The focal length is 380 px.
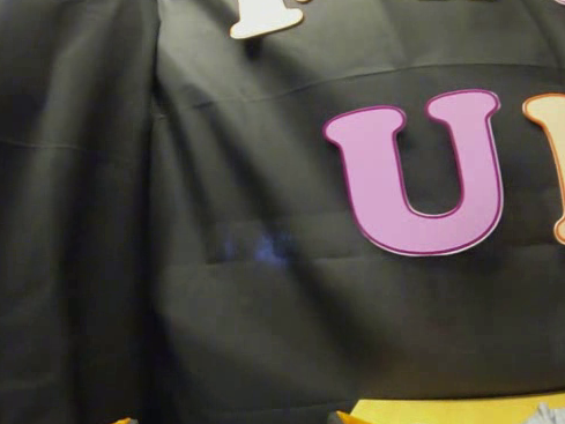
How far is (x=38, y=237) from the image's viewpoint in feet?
1.33

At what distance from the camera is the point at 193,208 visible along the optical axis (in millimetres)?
745

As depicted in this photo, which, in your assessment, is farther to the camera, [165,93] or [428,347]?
[165,93]

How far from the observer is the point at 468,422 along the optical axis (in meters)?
0.48

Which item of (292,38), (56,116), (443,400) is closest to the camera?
(56,116)

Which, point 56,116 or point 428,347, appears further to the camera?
point 428,347

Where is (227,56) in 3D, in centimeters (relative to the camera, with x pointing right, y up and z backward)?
(-11.3, 40.8, -77.2)

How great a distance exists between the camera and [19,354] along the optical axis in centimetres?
33.5

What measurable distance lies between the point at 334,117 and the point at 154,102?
0.40m

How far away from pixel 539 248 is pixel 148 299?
2.492 ft

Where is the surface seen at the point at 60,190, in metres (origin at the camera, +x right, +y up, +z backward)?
(-0.308, 0.044, -0.453)

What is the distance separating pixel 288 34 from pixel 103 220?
1.913ft

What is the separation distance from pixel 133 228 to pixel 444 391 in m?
0.70

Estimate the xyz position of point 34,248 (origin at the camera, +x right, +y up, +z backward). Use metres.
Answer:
(-0.317, -0.045, -0.396)

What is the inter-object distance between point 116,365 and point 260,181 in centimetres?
46.8

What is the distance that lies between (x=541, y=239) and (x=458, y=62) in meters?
0.40

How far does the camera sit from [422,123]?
24.99 inches

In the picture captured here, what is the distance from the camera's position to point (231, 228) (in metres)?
0.73

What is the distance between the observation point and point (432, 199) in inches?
24.65

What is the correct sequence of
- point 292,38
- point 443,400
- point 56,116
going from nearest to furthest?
point 56,116, point 443,400, point 292,38

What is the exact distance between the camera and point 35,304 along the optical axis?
37.8 centimetres

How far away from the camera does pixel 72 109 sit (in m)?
0.49

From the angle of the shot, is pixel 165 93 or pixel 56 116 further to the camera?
pixel 165 93
